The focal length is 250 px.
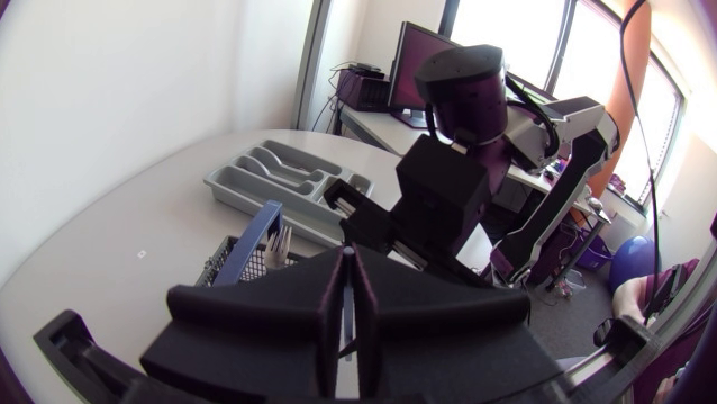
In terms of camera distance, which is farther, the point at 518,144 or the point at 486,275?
the point at 486,275

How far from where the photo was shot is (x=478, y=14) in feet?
5.167

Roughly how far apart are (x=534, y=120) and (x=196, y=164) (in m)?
0.769

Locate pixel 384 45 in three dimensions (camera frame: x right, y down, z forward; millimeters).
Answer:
(234, -1299, 1838)

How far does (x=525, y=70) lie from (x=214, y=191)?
8.140 ft

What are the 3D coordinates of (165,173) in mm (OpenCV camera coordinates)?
(-532, -68, 556)

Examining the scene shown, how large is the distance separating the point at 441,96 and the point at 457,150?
0.036 meters

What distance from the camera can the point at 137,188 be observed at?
47.7 cm

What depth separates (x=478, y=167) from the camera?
13.4 cm

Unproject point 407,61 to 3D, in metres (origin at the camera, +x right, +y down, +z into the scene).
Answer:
(0.243, -0.672, 1.081)

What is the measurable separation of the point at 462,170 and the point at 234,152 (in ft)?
2.475

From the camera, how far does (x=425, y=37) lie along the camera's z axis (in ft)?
3.455

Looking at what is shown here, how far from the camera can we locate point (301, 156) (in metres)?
0.723

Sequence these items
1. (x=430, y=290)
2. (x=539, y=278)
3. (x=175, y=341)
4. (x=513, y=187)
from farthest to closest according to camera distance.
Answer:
(x=513, y=187), (x=539, y=278), (x=430, y=290), (x=175, y=341)

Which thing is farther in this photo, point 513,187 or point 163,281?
point 513,187

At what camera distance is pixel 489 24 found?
1.595 m

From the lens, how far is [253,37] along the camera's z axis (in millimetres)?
763

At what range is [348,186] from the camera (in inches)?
7.93

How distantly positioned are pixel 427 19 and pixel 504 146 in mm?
2113

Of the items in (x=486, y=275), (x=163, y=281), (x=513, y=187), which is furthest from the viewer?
(x=513, y=187)

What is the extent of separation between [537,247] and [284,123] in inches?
50.36

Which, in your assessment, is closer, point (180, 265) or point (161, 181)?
point (180, 265)

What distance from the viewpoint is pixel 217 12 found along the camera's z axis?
54.2cm
